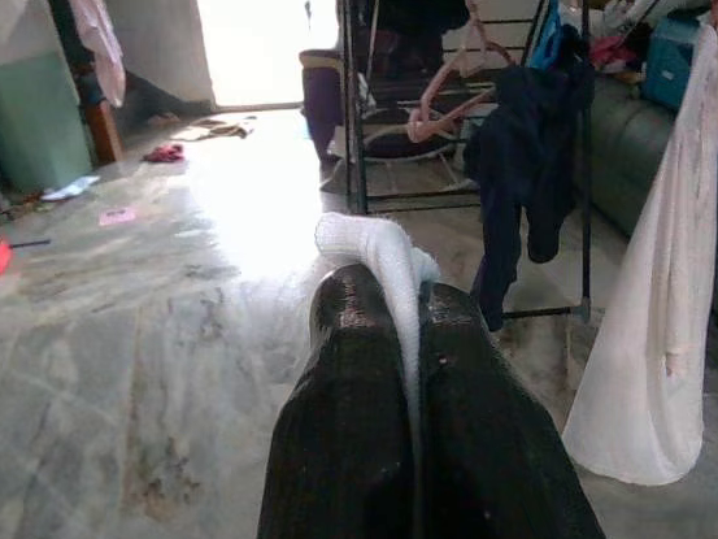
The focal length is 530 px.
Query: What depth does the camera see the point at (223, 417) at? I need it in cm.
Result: 109.5 cm
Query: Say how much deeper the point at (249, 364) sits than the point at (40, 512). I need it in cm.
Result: 30.3 cm
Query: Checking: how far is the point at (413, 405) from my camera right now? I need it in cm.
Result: 6.7 cm
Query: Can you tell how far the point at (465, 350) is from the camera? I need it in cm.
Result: 6.8 cm
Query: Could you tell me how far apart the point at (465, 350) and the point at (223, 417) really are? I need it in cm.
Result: 110.8 cm
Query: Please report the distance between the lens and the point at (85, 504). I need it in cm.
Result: 93.7 cm
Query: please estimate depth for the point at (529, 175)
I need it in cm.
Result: 68.4 cm
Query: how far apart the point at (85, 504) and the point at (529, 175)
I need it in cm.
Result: 92.5 cm
